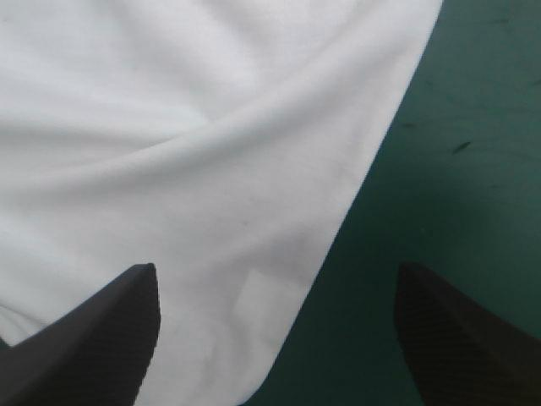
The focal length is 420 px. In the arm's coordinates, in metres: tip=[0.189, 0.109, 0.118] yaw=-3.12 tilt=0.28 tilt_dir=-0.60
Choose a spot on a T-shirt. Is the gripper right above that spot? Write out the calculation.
T-shirt: pixel (169, 128)
Spot straight below the gripper: (296, 247)
Gap right in the picture: about -0.050 m
Gap up in the picture: about 0.044 m
Picture right, in the arm's axes = (cos(yaw), sin(yaw)) = (cos(-3.12), sin(-3.12)) = (-1.000, -0.022)
Picture up, in the arm's axes = (-sin(yaw), cos(yaw)) = (0.022, -1.000)
Move = gap right * picture right + gap up * picture up = -0.050 * (-1.000, -0.022) + 0.044 * (0.022, -1.000) = (0.051, -0.043) m
Goal = tip + move = (0.189, 0.109) + (0.051, -0.043) = (0.240, 0.066) m
Distance to move = sqrt(0.051^2 + (-0.043)^2) = 0.067 m
Lined up (within 0.02 m)? 0.067 >= 0.02, so no
